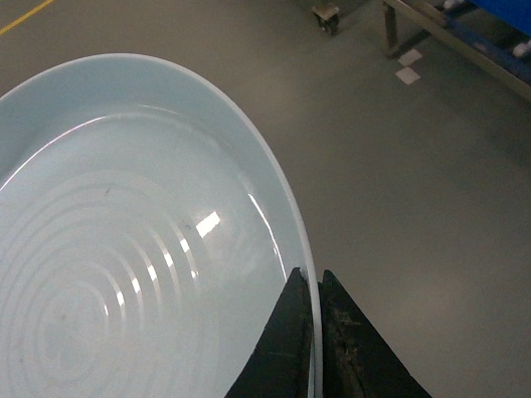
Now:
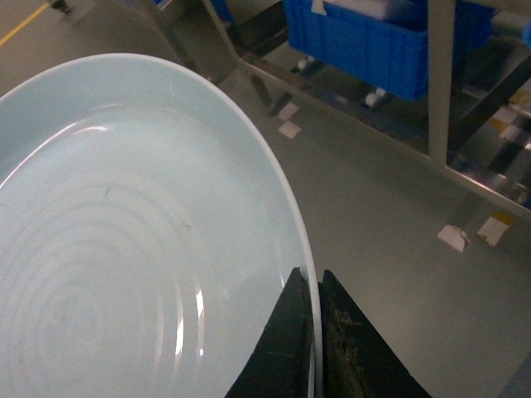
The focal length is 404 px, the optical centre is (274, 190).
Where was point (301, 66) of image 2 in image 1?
[447, 5]
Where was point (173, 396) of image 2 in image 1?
moved
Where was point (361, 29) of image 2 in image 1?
out of view
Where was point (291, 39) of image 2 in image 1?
out of view
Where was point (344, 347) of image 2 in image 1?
on the gripper
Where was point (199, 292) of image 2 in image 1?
moved
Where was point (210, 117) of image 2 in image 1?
moved
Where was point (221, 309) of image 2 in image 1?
moved
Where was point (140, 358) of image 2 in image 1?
moved
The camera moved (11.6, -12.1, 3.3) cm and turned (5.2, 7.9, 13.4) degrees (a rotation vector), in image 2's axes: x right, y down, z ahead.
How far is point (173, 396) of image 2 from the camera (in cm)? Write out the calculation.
Match in image 1: it moved, so can't triangulate
Depth ≈ 10.9 cm
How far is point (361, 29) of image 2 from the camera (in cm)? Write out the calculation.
Match in image 1: out of view, so can't triangulate
Depth ≈ 88.8 cm
